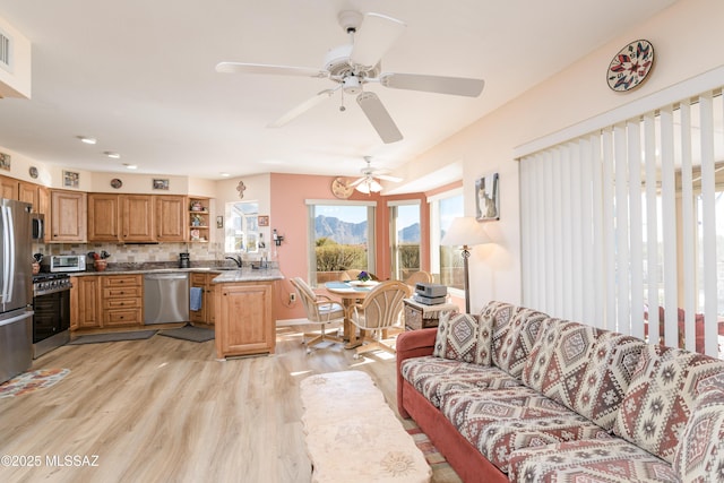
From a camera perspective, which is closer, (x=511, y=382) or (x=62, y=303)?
(x=511, y=382)

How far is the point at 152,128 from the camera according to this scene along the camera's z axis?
3566mm

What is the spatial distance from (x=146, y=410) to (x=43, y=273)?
3.84 metres

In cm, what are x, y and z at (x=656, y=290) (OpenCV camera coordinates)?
(166, 27, 195)

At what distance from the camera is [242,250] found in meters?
6.35

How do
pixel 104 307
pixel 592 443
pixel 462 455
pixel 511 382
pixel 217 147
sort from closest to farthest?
pixel 592 443 < pixel 462 455 < pixel 511 382 < pixel 217 147 < pixel 104 307

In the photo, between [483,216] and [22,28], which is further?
[483,216]

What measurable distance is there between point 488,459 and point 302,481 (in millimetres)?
1064

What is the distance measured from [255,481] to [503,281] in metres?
2.46

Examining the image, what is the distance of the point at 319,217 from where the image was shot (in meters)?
6.13

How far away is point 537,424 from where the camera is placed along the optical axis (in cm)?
167

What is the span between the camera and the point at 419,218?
6.14m

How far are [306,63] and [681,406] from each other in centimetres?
266

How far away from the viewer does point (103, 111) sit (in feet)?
10.2

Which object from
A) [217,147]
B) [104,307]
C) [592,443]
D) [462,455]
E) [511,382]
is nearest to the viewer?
[592,443]

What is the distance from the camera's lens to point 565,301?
254 centimetres

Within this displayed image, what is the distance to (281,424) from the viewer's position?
8.55 feet

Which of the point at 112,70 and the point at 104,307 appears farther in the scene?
the point at 104,307

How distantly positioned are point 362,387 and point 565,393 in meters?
1.83

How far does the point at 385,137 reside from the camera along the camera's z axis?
8.00 feet

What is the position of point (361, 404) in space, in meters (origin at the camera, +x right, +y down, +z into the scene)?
(0.00, 1.36, 2.88)

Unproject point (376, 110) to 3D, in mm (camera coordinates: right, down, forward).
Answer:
(84, -782, 2059)

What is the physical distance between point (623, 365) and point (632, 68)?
1641 mm
